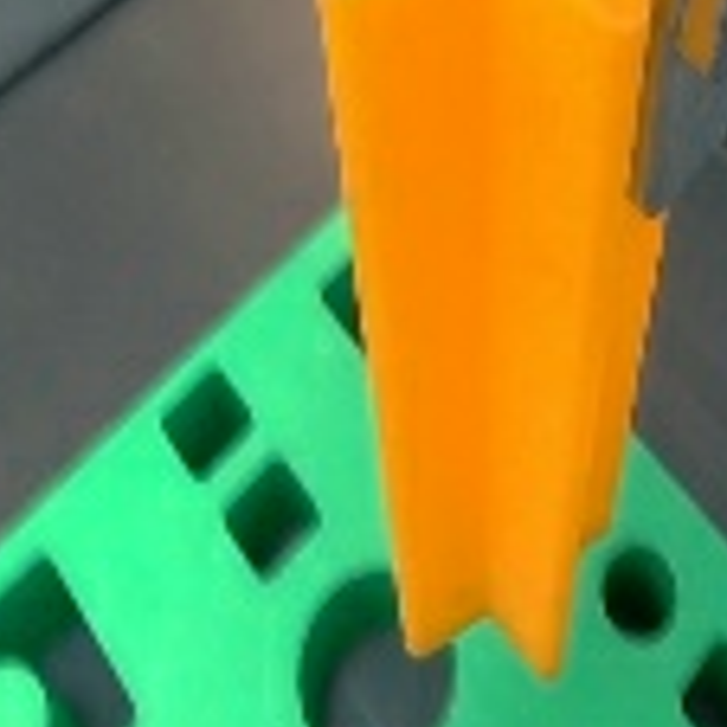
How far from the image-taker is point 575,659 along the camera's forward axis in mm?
335

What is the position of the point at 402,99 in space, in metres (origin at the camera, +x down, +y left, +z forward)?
(-0.024, -0.005, 0.119)

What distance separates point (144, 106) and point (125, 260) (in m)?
0.068

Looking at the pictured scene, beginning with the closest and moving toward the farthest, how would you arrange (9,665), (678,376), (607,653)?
(607,653), (9,665), (678,376)

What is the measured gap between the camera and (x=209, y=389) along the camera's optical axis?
0.395m

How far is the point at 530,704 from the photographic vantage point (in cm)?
33.2

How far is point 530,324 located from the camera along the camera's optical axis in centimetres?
14.6

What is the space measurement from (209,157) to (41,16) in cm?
10.9

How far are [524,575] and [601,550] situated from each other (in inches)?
6.43

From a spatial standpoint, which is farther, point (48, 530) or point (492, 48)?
point (48, 530)

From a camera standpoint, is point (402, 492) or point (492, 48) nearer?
point (492, 48)

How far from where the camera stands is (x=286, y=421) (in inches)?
14.91

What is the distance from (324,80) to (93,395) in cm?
15.8

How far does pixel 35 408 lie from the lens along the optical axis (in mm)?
450

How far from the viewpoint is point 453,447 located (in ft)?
0.565

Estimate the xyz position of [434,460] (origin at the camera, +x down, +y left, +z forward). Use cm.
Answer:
(1.2, -1.2, 17.3)

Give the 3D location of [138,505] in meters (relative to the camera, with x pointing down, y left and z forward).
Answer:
(0.037, 0.078, 0.373)

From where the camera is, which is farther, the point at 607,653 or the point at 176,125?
the point at 176,125

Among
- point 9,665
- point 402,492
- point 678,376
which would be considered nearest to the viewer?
point 402,492

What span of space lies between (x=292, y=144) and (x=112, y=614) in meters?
0.199

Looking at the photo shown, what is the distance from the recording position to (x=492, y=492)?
185 millimetres

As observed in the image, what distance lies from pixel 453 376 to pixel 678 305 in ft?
0.992

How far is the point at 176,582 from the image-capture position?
36.1 centimetres
